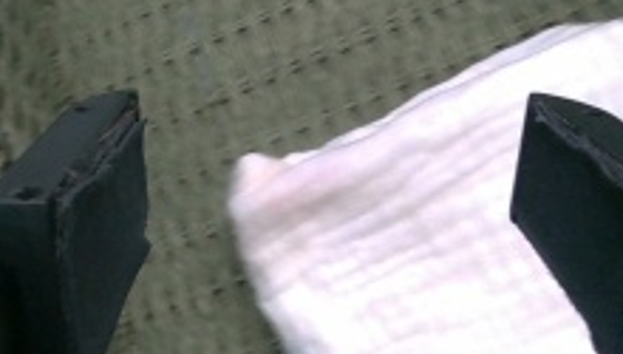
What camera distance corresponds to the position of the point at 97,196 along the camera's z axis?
8.3 centimetres

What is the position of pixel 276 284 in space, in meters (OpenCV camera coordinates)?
(-0.011, 0.032, 0.187)

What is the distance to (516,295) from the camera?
18.0 cm

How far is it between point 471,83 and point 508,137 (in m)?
0.02

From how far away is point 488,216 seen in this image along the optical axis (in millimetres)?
185

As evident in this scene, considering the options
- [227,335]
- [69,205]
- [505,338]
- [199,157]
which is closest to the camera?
[69,205]

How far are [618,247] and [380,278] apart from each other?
10.8cm

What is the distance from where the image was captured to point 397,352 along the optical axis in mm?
174

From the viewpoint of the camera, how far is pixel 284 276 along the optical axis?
0.19 m

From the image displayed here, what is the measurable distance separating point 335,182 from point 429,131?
32 millimetres

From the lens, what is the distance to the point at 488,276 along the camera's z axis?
0.18 metres

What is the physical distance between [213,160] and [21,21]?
0.307ft

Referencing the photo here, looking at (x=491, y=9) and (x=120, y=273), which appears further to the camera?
(x=491, y=9)

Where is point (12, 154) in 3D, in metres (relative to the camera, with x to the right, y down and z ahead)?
(-0.092, -0.007, 0.185)

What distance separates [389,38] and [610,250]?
17.3 centimetres

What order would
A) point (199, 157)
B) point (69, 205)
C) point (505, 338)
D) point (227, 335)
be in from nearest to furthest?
point (69, 205) → point (505, 338) → point (227, 335) → point (199, 157)

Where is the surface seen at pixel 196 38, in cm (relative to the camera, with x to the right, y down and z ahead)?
(-4.8, -5.8, 25.5)

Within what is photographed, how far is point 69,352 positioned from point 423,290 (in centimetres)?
12.3

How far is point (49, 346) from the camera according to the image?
76mm

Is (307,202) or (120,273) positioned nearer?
(120,273)

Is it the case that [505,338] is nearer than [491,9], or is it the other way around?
[505,338]

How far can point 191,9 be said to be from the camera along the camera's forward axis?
26.0cm

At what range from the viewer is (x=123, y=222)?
0.09 meters
